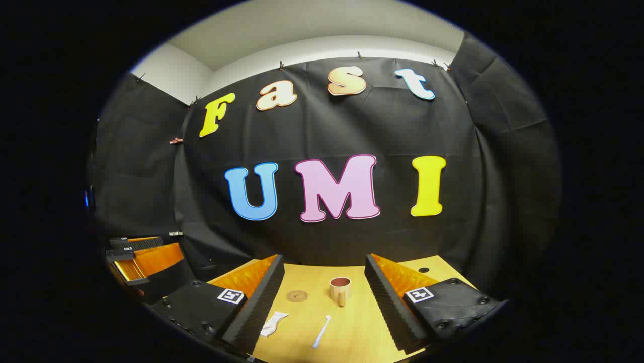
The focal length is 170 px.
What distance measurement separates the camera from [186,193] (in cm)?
76.8

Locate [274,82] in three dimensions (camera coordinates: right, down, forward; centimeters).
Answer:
(-27.9, -69.2, 73.8)

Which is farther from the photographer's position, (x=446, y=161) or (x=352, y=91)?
(x=352, y=91)

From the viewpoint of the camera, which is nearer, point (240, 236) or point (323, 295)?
point (323, 295)

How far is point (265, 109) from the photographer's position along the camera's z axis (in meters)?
0.74

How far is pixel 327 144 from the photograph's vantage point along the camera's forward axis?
0.69m

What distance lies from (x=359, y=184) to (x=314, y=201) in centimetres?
21.4

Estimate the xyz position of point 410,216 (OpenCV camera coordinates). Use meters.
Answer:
(0.401, 0.152, 0.646)

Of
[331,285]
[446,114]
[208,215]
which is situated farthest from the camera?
[208,215]

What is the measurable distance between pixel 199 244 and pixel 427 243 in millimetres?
1316

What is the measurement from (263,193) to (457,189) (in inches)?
37.59

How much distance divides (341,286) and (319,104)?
900mm

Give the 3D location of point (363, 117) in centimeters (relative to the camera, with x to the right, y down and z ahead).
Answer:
(18.7, -36.1, 67.0)

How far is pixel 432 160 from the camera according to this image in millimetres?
609

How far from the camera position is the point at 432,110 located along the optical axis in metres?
0.60

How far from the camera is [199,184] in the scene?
2.601 feet

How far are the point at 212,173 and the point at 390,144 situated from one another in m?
0.94

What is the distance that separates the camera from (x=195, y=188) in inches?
31.43

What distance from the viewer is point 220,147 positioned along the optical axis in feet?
2.48

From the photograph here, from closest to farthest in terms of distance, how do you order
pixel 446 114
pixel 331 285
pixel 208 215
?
1. pixel 331 285
2. pixel 446 114
3. pixel 208 215

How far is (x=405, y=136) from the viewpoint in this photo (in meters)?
0.63

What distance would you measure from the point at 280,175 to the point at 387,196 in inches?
19.28

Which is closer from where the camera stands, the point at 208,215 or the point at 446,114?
the point at 446,114
